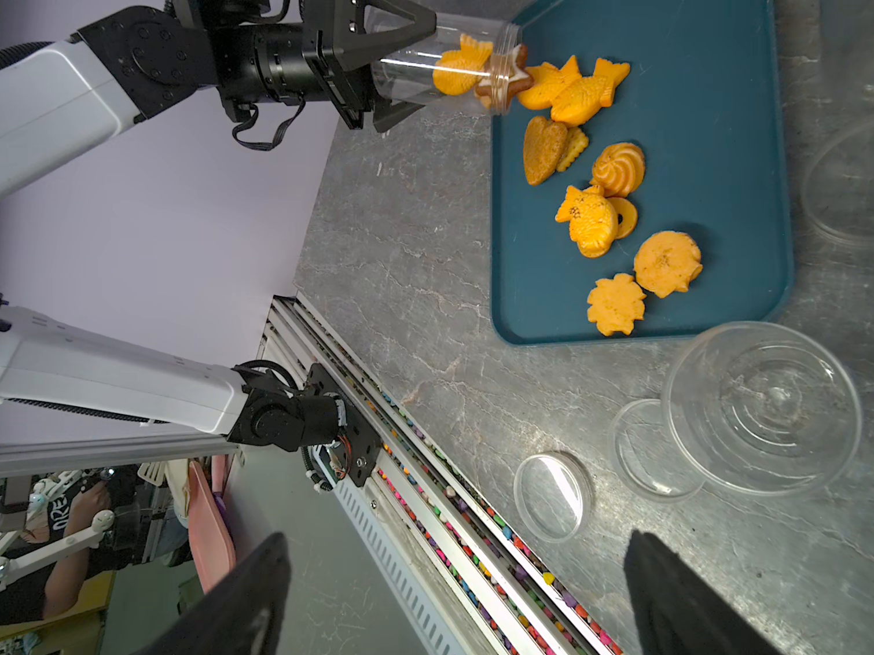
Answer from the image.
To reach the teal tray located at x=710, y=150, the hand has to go right.
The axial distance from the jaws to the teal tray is nine inches.
